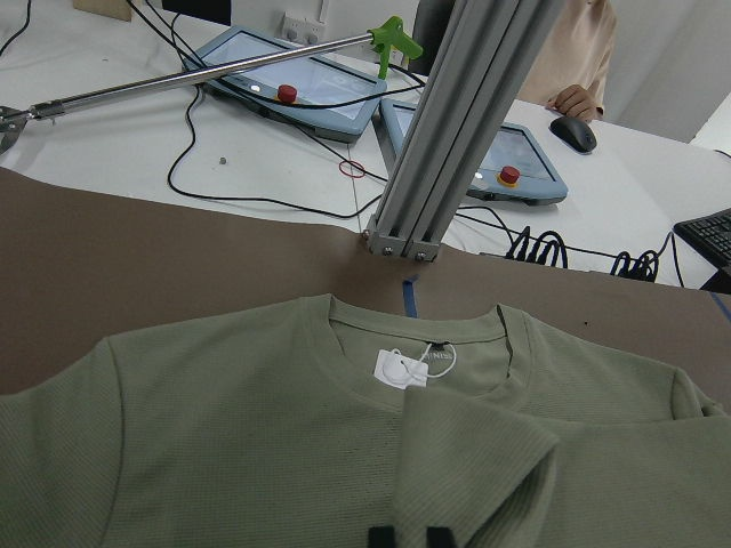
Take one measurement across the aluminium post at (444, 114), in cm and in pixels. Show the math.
Real span ≈ 6.5 cm
Opposite edges: (419, 101), (493, 139)
Apparent span = √((493 − 419)² + (139 − 101)²) = 83 px
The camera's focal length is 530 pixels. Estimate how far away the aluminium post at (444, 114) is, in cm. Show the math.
Distance from the camera = focal length × real span ÷ apparent span = 530 × 6.5 ÷ 83 = 41.5 cm
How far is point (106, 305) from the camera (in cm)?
39.7
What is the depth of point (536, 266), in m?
0.57
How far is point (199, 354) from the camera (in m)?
0.39
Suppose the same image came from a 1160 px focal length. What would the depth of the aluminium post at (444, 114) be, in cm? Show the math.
Distance from the camera = focal length × real span ÷ apparent span = 1160 × 6.5 ÷ 83 = 90.8 cm
